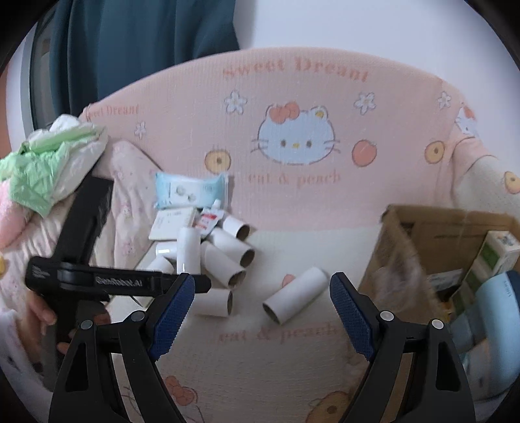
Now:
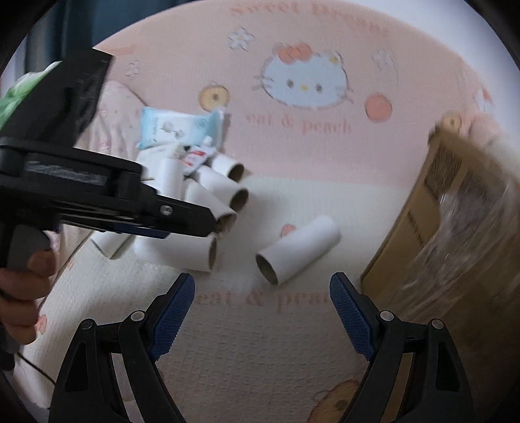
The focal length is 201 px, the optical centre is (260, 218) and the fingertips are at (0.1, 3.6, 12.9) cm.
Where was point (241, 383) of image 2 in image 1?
[254, 395]
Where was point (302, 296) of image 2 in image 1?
[299, 331]
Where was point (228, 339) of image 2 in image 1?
[243, 365]
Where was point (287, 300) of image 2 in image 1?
[288, 334]
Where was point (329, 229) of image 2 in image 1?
[320, 277]
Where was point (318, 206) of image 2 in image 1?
[313, 253]
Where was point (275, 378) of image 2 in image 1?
[279, 391]
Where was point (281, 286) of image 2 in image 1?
[283, 325]
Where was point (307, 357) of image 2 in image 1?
[304, 375]
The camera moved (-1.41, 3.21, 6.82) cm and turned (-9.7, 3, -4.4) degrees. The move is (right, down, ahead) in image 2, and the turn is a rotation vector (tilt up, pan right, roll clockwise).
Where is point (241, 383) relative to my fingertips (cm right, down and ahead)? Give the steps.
In image 1: (254, 395)
Lens distortion: too large to triangulate
Depth ≈ 13.3 cm
Right of the camera ≈ -1.6 cm
Down from the camera ≈ 14.7 cm
Offset = (right, down, depth) − fingertips = (-1.6, 14.7, 13.3) − (0.1, 3.6, 12.9) = (-1.7, 11.1, 0.4) cm
Between the fingers? no
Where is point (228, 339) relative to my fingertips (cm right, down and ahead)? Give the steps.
In image 1: (243, 365)
Lens distortion: too large to triangulate
Depth ≈ 16.5 cm
Right of the camera ≈ -3.0 cm
Down from the camera ≈ 11.6 cm
Offset = (right, down, depth) − fingertips = (-3.0, 11.6, 16.5) − (0.1, 3.6, 12.9) = (-3.1, 8.0, 3.6) cm
Between the fingers? no
